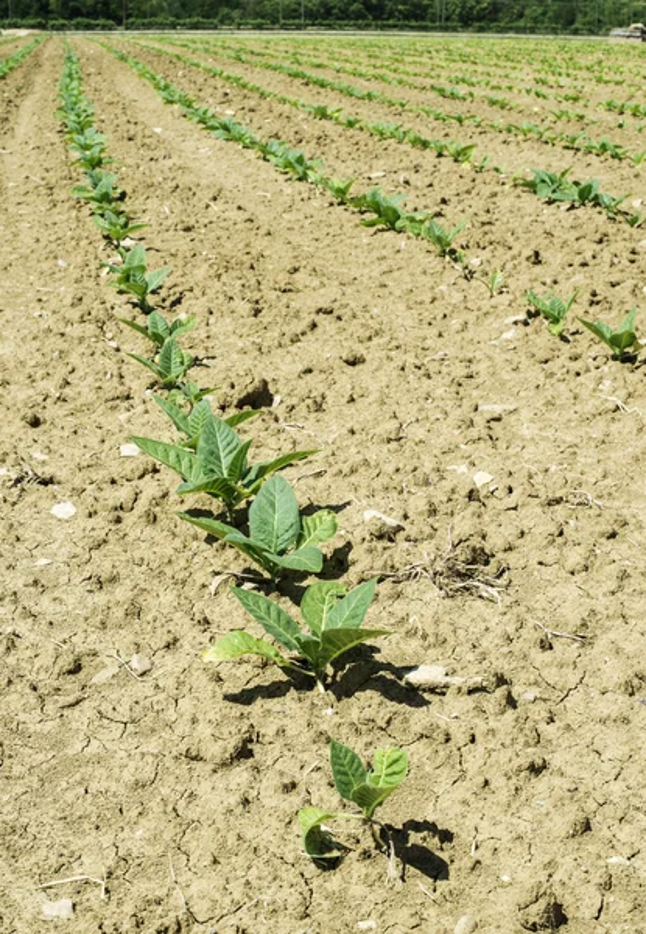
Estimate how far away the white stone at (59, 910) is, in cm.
175.3
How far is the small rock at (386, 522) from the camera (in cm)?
290.2
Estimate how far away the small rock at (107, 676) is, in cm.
236.8
